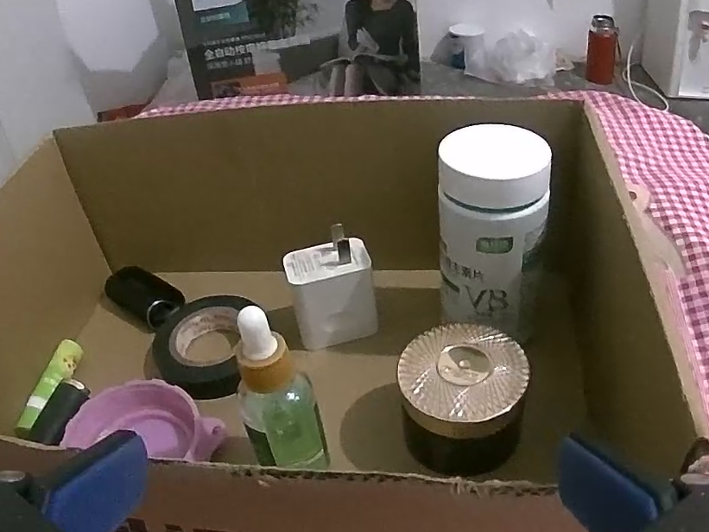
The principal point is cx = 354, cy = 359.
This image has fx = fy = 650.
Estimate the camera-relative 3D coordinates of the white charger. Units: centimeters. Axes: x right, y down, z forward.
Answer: (-1.0, -0.6, 31.4)
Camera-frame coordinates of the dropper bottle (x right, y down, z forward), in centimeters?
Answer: (-2.5, 4.5, 23.2)
